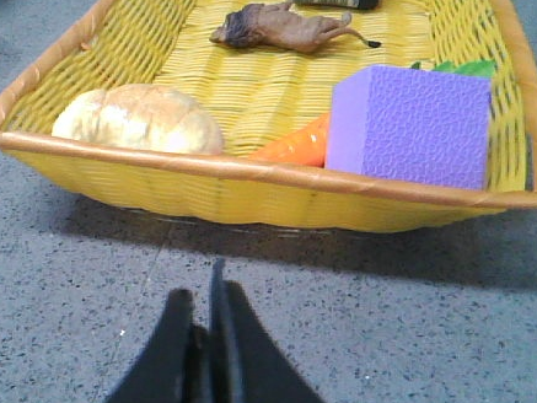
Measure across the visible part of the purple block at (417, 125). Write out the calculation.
Physical size ~ 7.8 cm
Edges: (332, 115), (487, 134)
Apparent size = sqrt((487 - 332)**2 + (134 - 115)**2) = 156 px
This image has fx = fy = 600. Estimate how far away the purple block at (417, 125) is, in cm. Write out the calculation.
Depth = focal length * physical size / apparent size = 600 * 7.8 / 156 = 30.0 cm
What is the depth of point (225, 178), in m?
0.28
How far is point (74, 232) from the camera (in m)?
0.35
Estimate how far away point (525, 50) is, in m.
0.36
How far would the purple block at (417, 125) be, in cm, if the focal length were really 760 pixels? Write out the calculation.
Depth = focal length * physical size / apparent size = 760 * 7.8 / 156 = 38.0 cm
